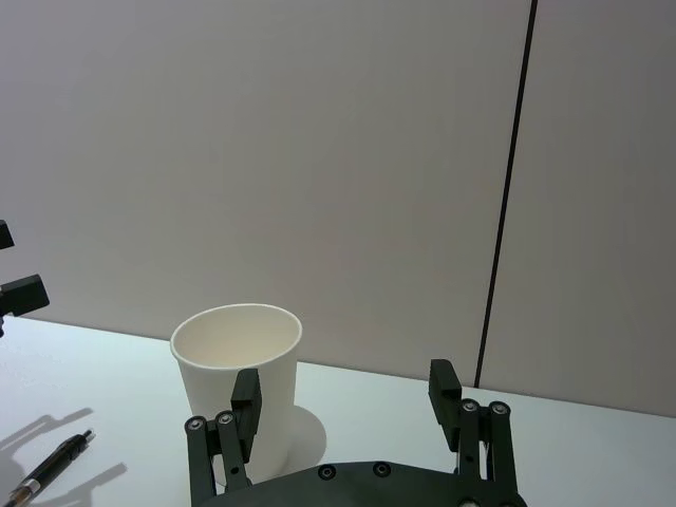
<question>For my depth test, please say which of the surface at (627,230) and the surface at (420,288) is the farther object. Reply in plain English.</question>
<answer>the surface at (420,288)</answer>
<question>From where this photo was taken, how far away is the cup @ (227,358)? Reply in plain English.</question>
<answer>I'd estimate 0.326 meters.</answer>
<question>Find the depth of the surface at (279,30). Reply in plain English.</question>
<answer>It's about 0.332 meters away.</answer>
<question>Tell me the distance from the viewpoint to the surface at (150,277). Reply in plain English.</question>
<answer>Approximately 0.461 meters.</answer>
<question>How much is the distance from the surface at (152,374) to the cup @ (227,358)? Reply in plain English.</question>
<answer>About 0.146 meters, straight-line.</answer>
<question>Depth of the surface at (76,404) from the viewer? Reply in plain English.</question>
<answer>0.387 meters or so.</answer>
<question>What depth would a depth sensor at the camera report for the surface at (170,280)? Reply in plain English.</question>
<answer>I'd estimate 0.456 meters.</answer>
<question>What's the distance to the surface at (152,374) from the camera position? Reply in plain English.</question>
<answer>Maybe 0.423 meters.</answer>
